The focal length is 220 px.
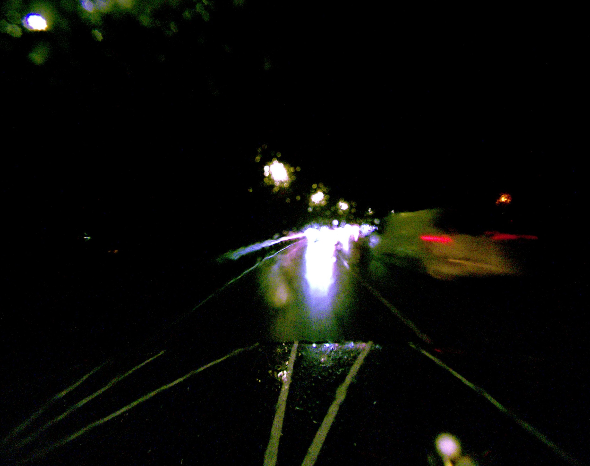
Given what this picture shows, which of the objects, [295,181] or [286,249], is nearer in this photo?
[286,249]

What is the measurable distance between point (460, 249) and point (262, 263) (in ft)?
27.1

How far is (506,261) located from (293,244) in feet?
62.3

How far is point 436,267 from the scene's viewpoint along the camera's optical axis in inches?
179

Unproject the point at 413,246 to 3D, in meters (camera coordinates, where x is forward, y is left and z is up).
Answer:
(5.55, -2.98, -0.33)

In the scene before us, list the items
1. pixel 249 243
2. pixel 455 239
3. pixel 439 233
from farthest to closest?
pixel 249 243 > pixel 439 233 > pixel 455 239

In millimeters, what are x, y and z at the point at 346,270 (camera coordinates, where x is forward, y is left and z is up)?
(8552, -1976, -1465)

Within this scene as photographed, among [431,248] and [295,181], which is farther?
[295,181]

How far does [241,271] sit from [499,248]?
298 inches

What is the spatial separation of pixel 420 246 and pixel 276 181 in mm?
16515

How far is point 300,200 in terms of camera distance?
149 feet

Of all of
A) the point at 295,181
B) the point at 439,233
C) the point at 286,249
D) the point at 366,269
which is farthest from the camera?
the point at 295,181

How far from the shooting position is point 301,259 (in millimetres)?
11873

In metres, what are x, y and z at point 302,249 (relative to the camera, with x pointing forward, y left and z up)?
(17.47, -0.59, -1.27)

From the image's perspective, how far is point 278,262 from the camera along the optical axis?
11.1 m

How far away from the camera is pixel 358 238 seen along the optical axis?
92.8 feet

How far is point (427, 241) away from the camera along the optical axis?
4.98 meters

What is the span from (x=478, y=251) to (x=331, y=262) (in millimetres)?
7036

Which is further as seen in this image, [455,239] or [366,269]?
[366,269]

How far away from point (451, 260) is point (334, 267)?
17.6ft

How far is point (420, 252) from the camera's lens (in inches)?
203

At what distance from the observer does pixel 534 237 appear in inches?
146

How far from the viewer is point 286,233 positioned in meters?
38.4
